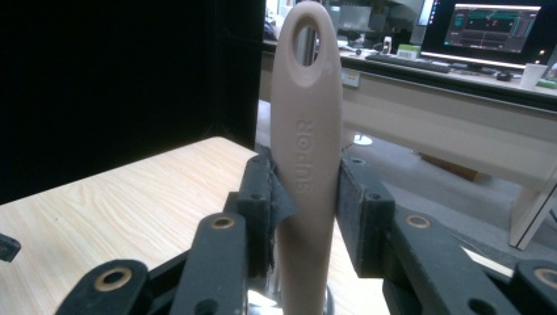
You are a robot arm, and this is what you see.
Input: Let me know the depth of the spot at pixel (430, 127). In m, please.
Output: 1.428
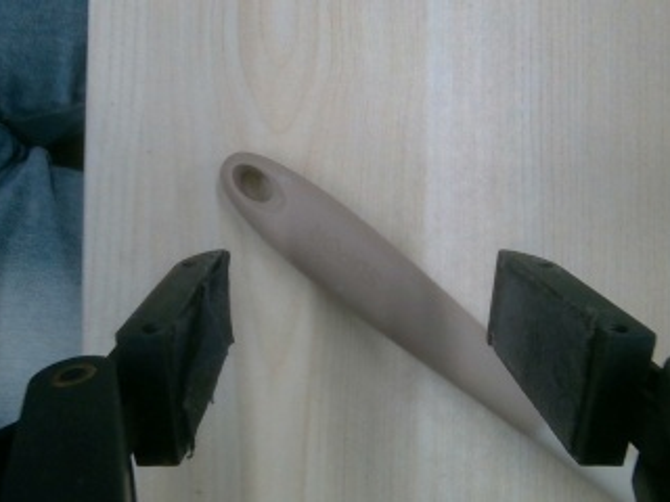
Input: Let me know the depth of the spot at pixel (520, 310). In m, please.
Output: 0.086
